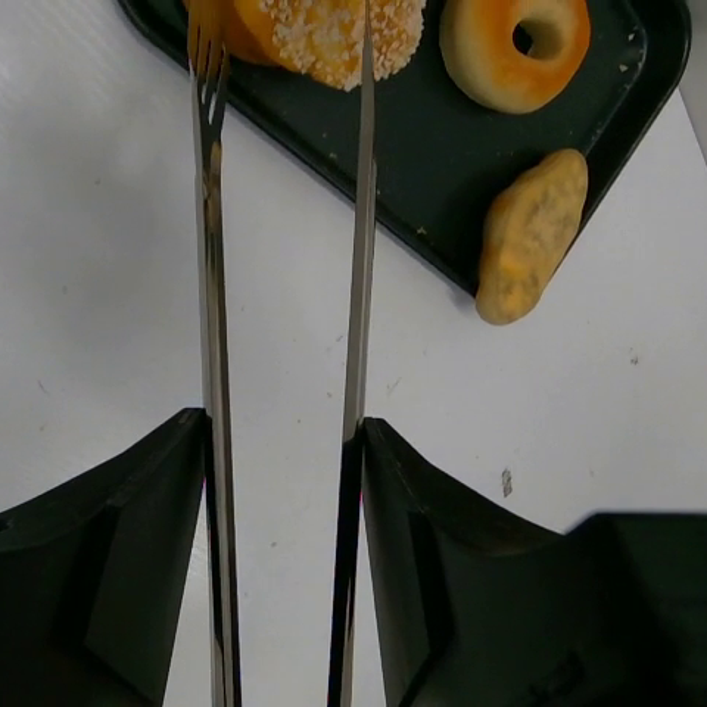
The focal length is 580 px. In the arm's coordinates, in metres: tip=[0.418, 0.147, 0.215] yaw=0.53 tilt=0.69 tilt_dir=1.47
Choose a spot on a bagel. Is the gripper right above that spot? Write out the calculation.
Bagel: at (507, 80)
Spot straight below the gripper: (137, 277)
Offset right in the image ≈ 0.209 m
Offset up in the image ≈ 0.106 m
Image right, in the arm's axes = (cos(yaw), sin(yaw)) = (cos(0.53), sin(0.53)) = (0.863, 0.506)
Image up, in the arm's axes = (-sin(yaw), cos(yaw)) = (-0.506, 0.863)
Move = offset right · image right + offset up · image up = 0.209 · (0.863, 0.506) + 0.106 · (-0.506, 0.863) = (0.127, 0.197) m
Target = tip + move = (0.418, 0.147) + (0.127, 0.197) = (0.545, 0.344) m
Distance to move = √(0.127² + 0.197²) = 0.234 m
Lined up (within 0.02 m)? 0.234 ≥ 0.02, so no
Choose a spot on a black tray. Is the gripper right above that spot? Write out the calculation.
Black tray: at (448, 153)
Spot straight below the gripper: (137, 277)
Offset right in the image ≈ 0.198 m
Offset up in the image ≈ 0.066 m
Image right, in the arm's axes = (cos(yaw), sin(yaw)) = (cos(0.53), sin(0.53)) = (0.863, 0.506)
Image up, in the arm's axes = (-sin(yaw), cos(yaw)) = (-0.506, 0.863)
Move = offset right · image right + offset up · image up = 0.198 · (0.863, 0.506) + 0.066 · (-0.506, 0.863) = (0.137, 0.157) m
Target = tip + move = (0.418, 0.147) + (0.137, 0.157) = (0.555, 0.304) m
Distance to move = √(0.137² + 0.157²) = 0.208 m
Lined up (within 0.02 m)? 0.208 ≥ 0.02, so no
